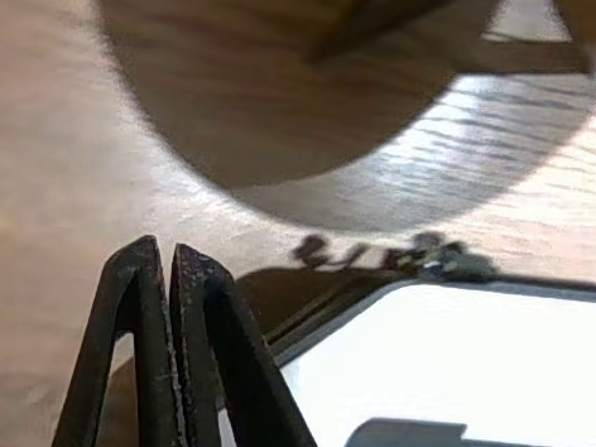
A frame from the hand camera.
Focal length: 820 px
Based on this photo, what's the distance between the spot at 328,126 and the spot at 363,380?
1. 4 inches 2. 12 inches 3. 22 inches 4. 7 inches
2.
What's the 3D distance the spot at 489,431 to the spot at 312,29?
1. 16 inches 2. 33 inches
1.
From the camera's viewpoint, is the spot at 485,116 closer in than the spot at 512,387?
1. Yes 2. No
2.
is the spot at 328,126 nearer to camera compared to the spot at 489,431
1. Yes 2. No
2.
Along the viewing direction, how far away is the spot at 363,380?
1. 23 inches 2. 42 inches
1.
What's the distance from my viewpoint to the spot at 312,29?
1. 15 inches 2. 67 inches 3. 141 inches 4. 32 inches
4.
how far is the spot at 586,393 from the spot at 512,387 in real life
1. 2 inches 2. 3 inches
1.
